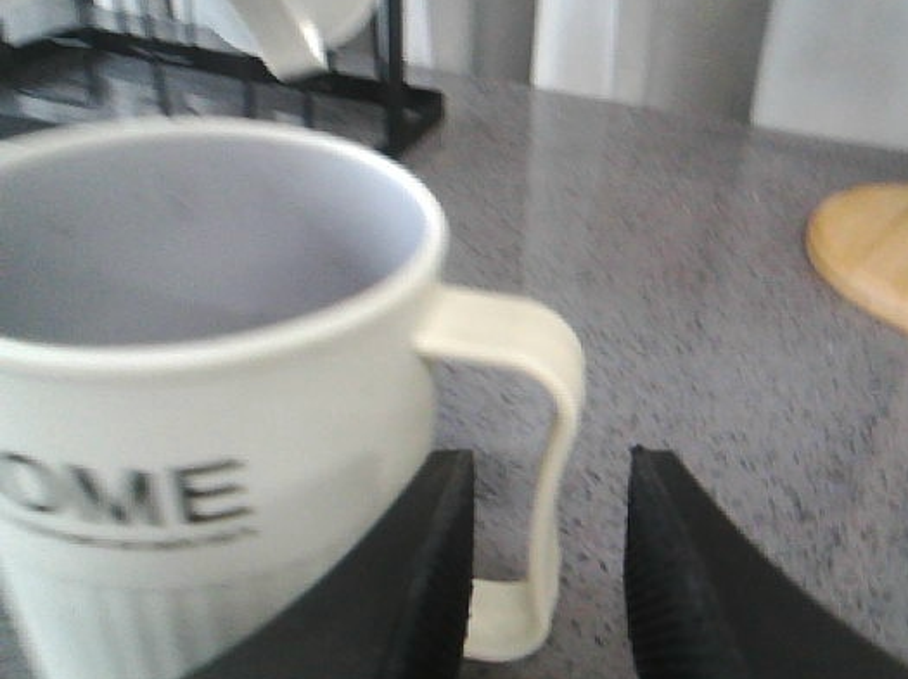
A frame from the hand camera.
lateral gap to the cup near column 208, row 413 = Left: 4.6 cm
